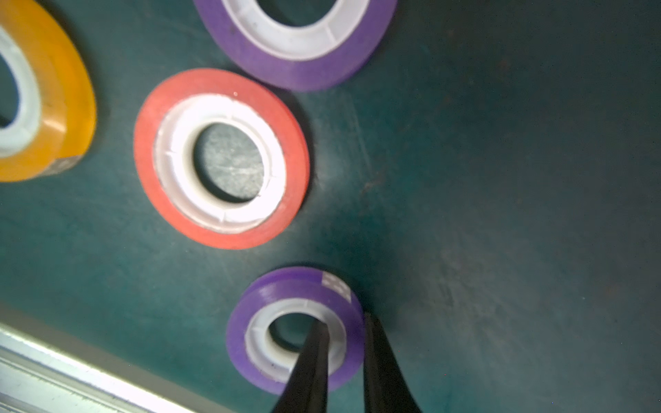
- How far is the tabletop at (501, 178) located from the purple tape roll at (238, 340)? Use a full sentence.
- The distance separating the tabletop at (501, 178) and the purple tape roll at (238, 340) is roughly 110 mm.
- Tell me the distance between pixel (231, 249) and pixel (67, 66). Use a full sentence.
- The actual distance between pixel (231, 249) and pixel (67, 66) is close to 66 mm.
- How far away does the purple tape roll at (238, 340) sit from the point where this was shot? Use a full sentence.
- Measured from the camera, the purple tape roll at (238, 340) is 88 mm away.
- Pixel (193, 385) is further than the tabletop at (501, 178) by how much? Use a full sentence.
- Behind the tabletop at (501, 178), at a greater camera distance, sits pixel (193, 385), by 29 mm.
